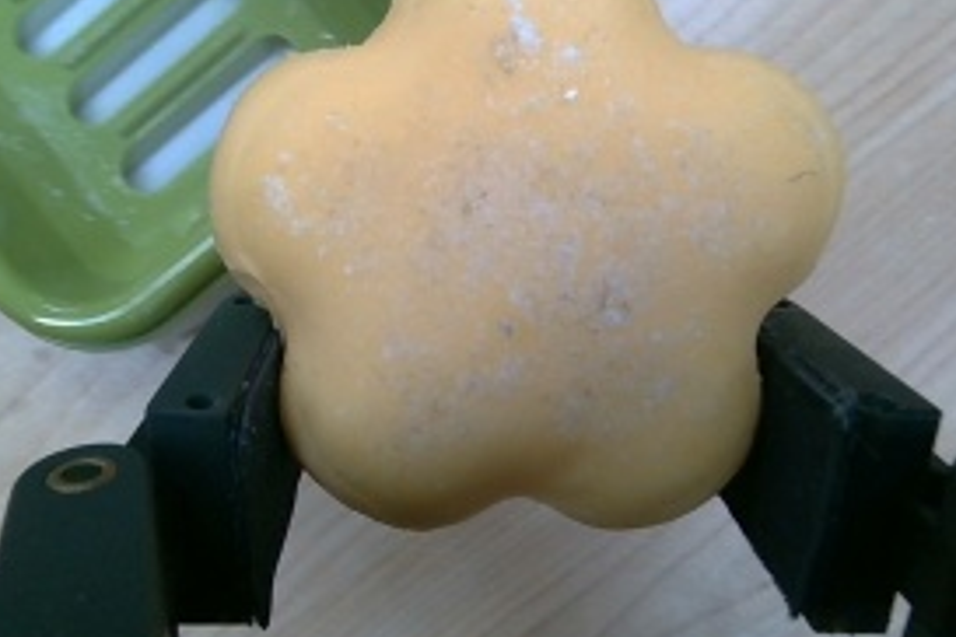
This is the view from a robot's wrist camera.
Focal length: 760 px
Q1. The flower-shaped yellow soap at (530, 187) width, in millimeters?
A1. Somewhere near 64 mm.

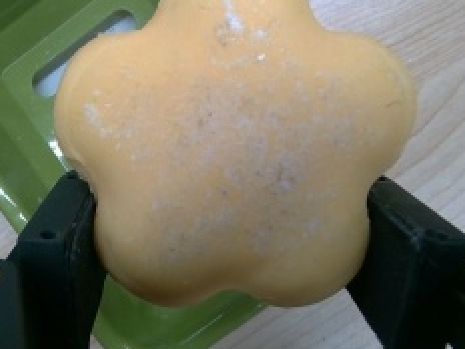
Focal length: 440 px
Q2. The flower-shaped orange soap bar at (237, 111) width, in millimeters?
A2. Somewhere near 65 mm.

